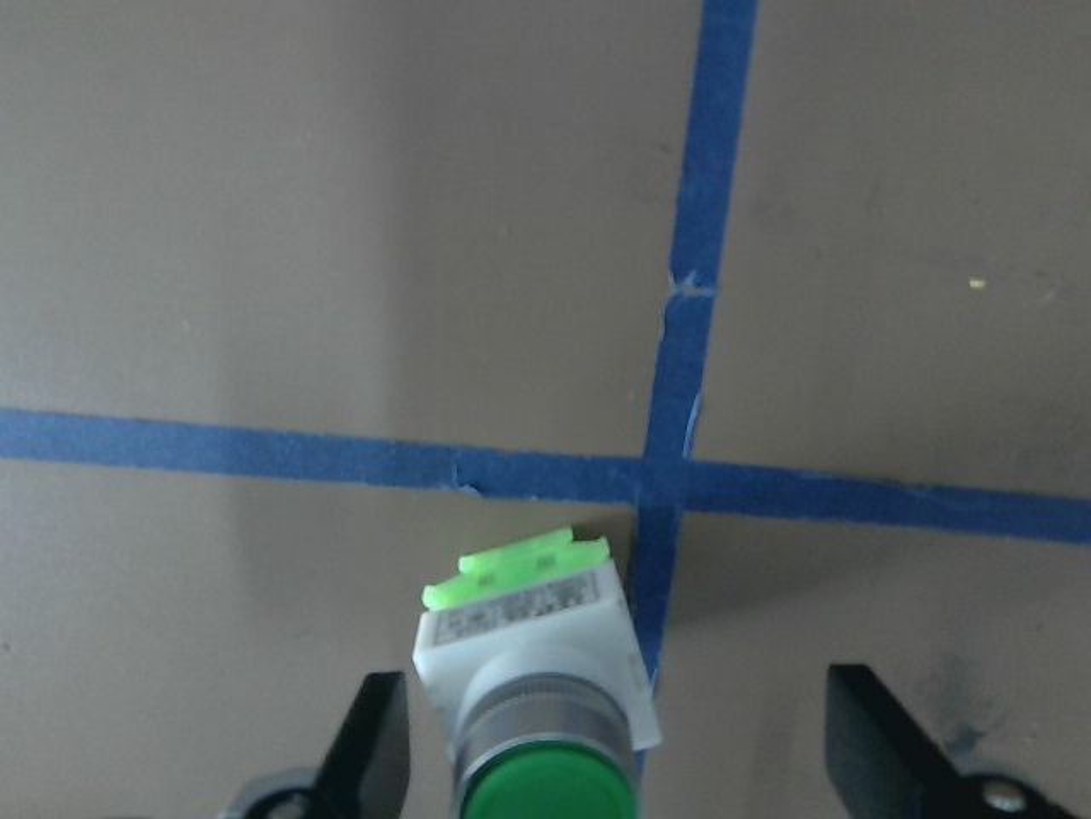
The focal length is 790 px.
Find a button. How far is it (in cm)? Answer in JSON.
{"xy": [534, 669], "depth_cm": 12.1}
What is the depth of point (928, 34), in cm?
14.3
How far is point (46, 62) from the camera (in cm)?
13.5
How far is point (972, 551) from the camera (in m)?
0.169
